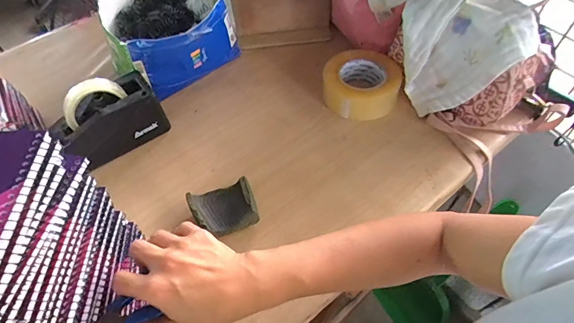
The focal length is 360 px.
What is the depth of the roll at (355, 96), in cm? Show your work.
Opposite edges: (322, 84), (401, 84)
True span ≈ 13.8 cm
Span in pixels = 401 - 322 = 79 px
Depth = focal length × true span / span in pixels = 360 × 13.8 / 79 = 62.9 cm
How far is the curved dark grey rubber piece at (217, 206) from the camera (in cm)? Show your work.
Opposite edges: (192, 216), (254, 198)
True span ≈ 9.3 cm
Span in pixels = √((254 - 192)² + (216 - 198)²) = 65 px
Depth = focal length × true span / span in pixels = 360 × 9.3 / 65 = 51.5 cm
